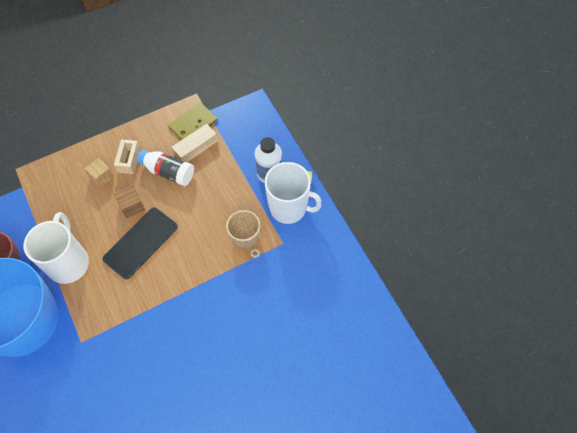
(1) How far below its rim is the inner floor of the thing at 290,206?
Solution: 105 mm
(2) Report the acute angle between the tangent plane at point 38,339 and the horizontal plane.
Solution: 82°
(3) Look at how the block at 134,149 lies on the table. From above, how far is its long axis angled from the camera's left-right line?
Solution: 83°
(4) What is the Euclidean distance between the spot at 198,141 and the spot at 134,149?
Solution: 135 mm
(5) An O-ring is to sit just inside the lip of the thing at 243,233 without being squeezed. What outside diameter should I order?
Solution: 59 mm
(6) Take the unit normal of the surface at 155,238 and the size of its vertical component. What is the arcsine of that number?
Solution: 90°
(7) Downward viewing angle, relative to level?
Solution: 64°
